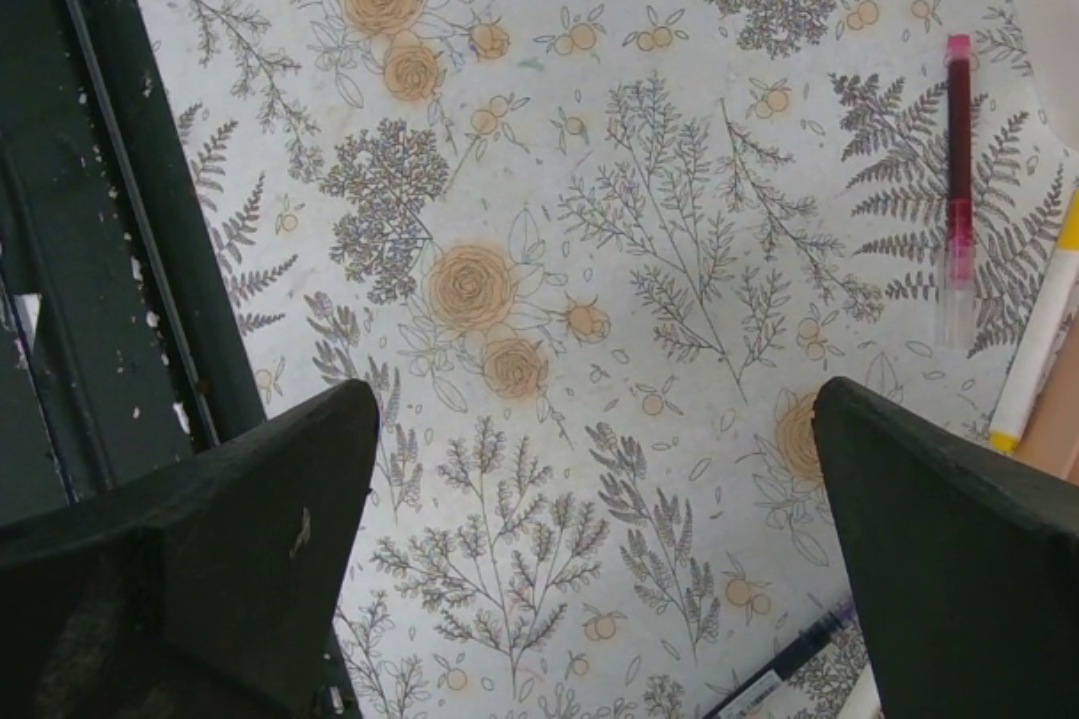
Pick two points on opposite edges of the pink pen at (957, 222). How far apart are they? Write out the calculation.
Physical size: about 14.1 cm
Edge pixels: (957, 34), (957, 347)
Apparent size = 347 - 34 = 313 px
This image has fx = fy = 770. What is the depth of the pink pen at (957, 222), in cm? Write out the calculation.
Distance from the camera = focal length * physical size / apparent size = 770 * 14.1 / 313 = 34.7 cm
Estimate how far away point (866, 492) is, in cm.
12.1
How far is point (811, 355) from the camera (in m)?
0.341
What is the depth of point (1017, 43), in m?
0.351
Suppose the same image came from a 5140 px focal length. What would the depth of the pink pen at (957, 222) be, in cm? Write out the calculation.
Distance from the camera = focal length * physical size / apparent size = 5140 * 14.1 / 313 = 231.5 cm
